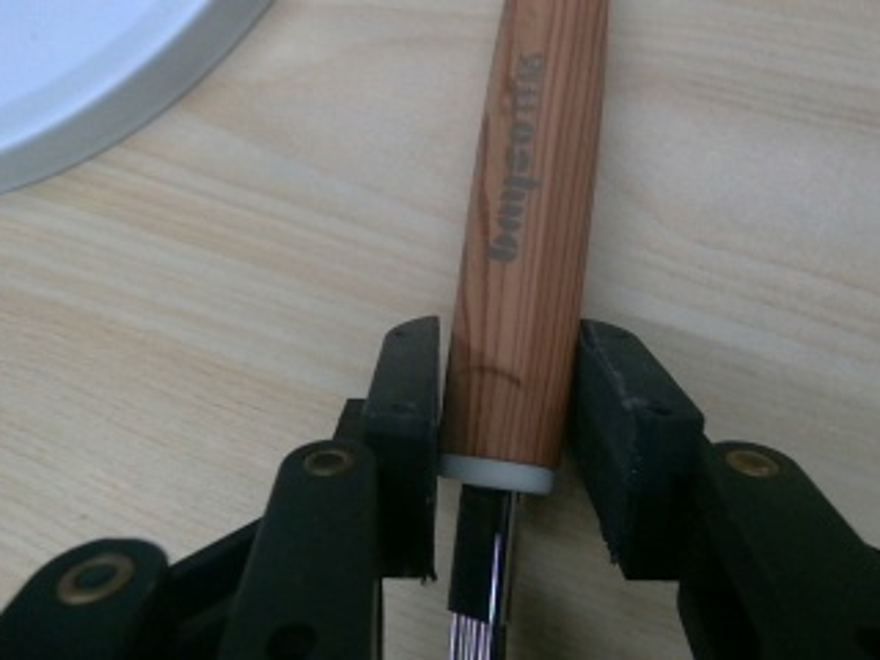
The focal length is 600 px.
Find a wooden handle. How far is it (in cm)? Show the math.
Position in the image: (526, 235)
Endpoints: (468, 225), (586, 239)
Apparent size = √((586 − 468)² + (239 − 225)²) = 119 px
Physical size ≈ 1.7 cm
Distance = focal length × physical size / apparent size = 600 × 1.7 / 119 = 8.6 cm
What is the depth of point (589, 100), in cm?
8.9
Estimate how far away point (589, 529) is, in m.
0.109
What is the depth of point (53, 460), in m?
0.128
